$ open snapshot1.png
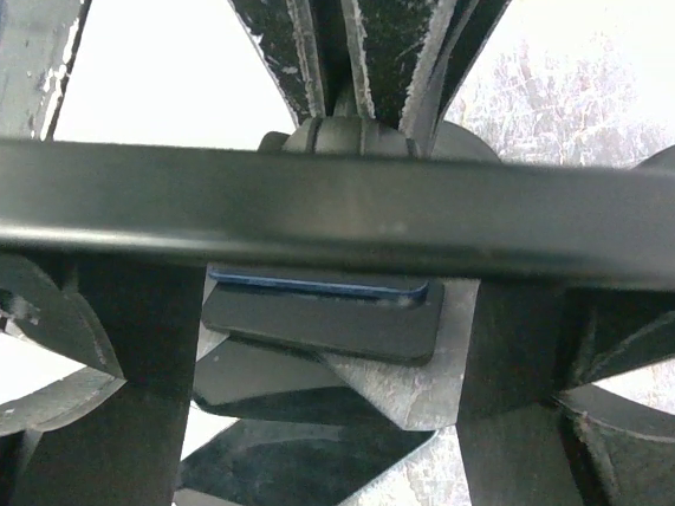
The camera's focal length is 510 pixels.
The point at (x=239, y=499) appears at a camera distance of 27.5 cm.
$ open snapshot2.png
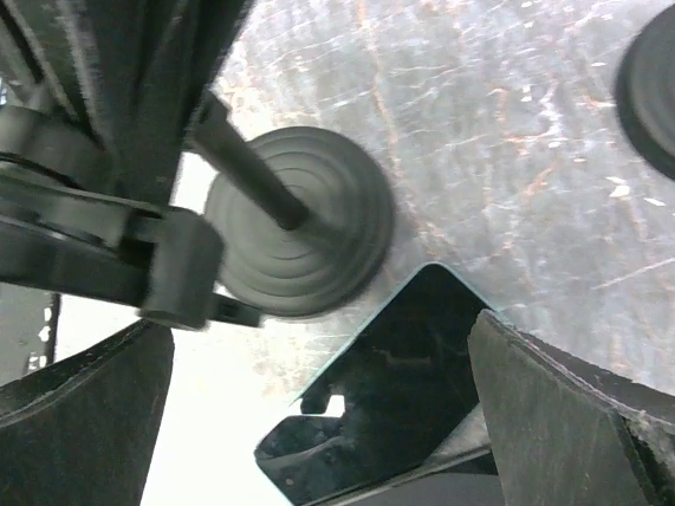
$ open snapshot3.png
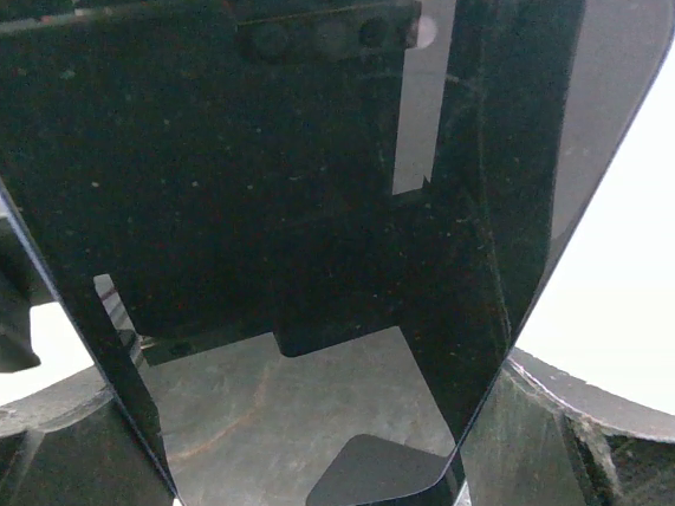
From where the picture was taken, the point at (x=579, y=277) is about 30.6 cm away.
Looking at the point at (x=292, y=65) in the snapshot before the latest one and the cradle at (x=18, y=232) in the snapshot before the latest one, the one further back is the point at (x=292, y=65) in the snapshot before the latest one.
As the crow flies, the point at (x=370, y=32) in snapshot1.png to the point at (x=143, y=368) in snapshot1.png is 7.0 cm.
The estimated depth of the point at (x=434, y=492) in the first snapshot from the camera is 26.6 cm.
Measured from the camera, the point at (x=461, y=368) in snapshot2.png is 26.2 cm away.
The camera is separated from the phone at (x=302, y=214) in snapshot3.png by 6.8 cm.
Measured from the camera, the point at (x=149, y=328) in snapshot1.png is 8.3 cm away.
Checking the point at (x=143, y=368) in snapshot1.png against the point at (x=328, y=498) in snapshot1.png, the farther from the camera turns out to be the point at (x=328, y=498) in snapshot1.png.
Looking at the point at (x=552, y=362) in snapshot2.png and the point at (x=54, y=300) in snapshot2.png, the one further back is the point at (x=54, y=300) in snapshot2.png.
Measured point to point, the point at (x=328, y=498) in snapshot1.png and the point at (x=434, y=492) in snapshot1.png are 5.6 cm apart.
